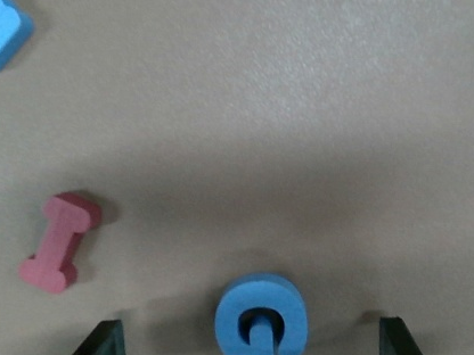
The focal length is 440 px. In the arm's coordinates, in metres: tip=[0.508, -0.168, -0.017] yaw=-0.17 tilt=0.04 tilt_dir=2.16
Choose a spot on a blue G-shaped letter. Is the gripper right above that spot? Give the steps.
Blue G-shaped letter: at (260, 320)
Where the gripper would land: (252, 325)
Offset right in the picture ≈ 0.004 m
Offset up in the picture ≈ 0.008 m
Picture right, in the arm's axes = (cos(yaw), sin(yaw)) = (cos(-0.17), sin(-0.17)) = (0.986, -0.169)
Picture up, in the arm's axes = (-sin(yaw), cos(yaw)) = (0.169, 0.986)
Move = offset right × picture right + offset up × picture up = 0.004 × (0.986, -0.169) + 0.008 × (0.169, 0.986) = (0.005, 0.007) m
Target = tip + move = (0.508, -0.168) + (0.005, 0.007) = (0.513, -0.161) m
Length of the move = √(0.005² + 0.007²) = 0.009 m
Lined up (within 0.02 m)? 0.009 < 0.02, so yes
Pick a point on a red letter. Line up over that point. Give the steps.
Red letter: at (59, 242)
Where the gripper would land: (252, 325)
Offset right in the picture ≈ -0.061 m
Offset up in the picture ≈ 0.036 m
Picture right, in the arm's axes = (cos(yaw), sin(yaw)) = (cos(-0.17), sin(-0.17)) = (0.986, -0.169)
Picture up, in the arm's axes = (-sin(yaw), cos(yaw)) = (0.169, 0.986)
Move = offset right × picture right + offset up × picture up = -0.061 × (0.986, -0.169) + 0.036 × (0.169, 0.986) = (-0.054, 0.046) m
Target = tip + move = (0.508, -0.168) + (-0.054, 0.046) = (0.454, -0.122) m
Length of the move = √((-0.054)² + 0.046²) = 0.071 m
Lined up before the move (within 0.02 m)? 0.071 ≥ 0.02, so no
